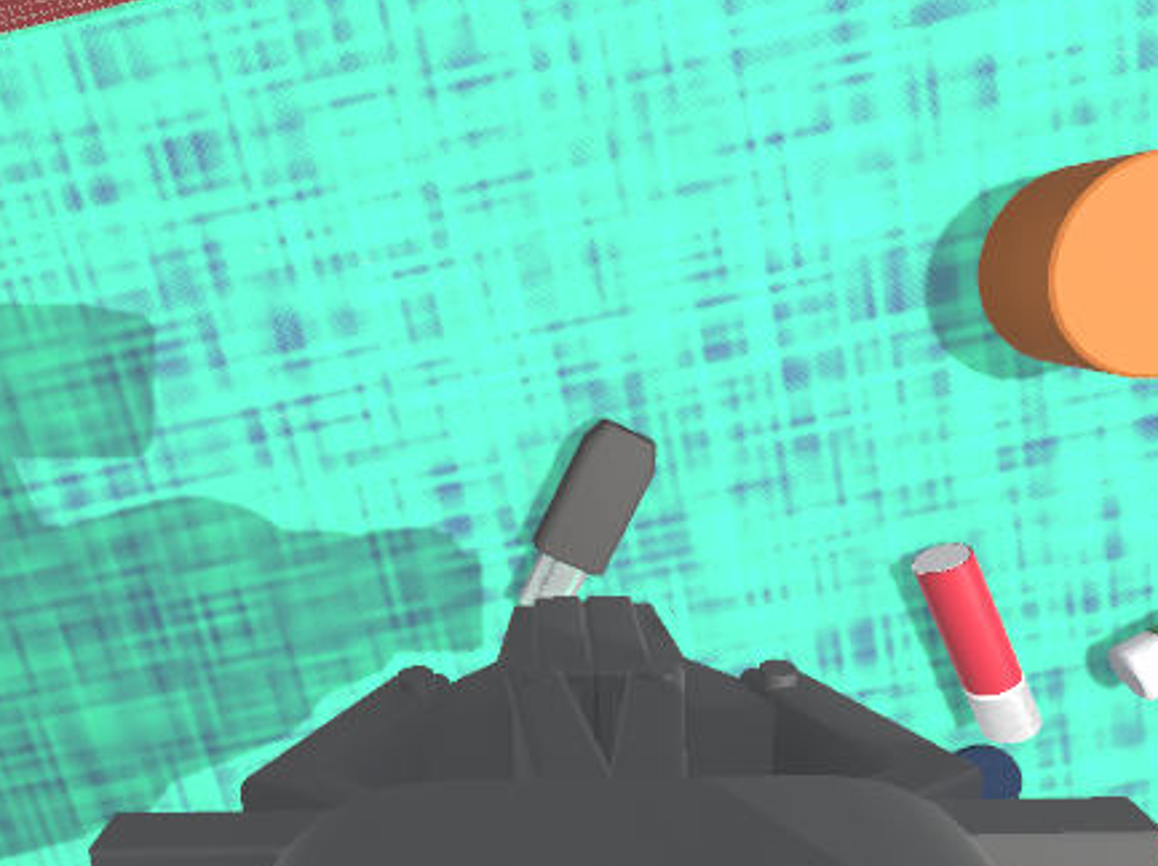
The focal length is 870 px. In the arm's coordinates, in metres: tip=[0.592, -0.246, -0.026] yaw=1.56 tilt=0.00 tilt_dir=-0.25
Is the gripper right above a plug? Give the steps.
Plug: pixel (589, 509)
Spot straight below the gripper: (567, 523)
Error right in the picture ≈ 0.006 m
Error up in the picture ≈ 0.004 m
Picture right, in the arm's axes = (cos(yaw), sin(yaw)) = (cos(1.56), sin(1.56)) = (0.011, 1.000)
Picture up, in the arm's axes = (-sin(yaw), cos(yaw)) = (-1.000, 0.011)
Move = error right · picture right + error up · picture up = 0.006 · (0.011, 1.000) + 0.004 · (-1.000, 0.011) = (-0.004, 0.006) m
Goal = tip + move = (0.592, -0.246) + (-0.004, 0.006) = (0.588, -0.240) m
Distance to move = √((-0.004)² + 0.006²) = 0.007 m
Lined up (within 0.02 m)? 0.007 < 0.02, so yes
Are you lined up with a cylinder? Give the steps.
Cylinder: pixel (1108, 265)
Spot straight below the gripper: (567, 523)
Error right in the picture ≈ 0.108 m
Error up in the picture ≈ 0.057 m
Picture right, in the arm's axes = (cos(yaw), sin(yaw)) = (cos(1.56), sin(1.56)) = (0.011, 1.000)
Picture up, in the arm's axes = (-sin(yaw), cos(yaw)) = (-1.000, 0.011)
Move = error right · picture right + error up · picture up = 0.108 · (0.011, 1.000) + 0.057 · (-1.000, 0.011) = (-0.056, 0.109) m
Goal = tip + move = (0.592, -0.246) + (-0.056, 0.109) = (0.536, -0.137) m
Distance to move = √((-0.056)² + 0.109²) = 0.123 m
Lined up (within 0.02 m)? 0.123 ≥ 0.02, so no
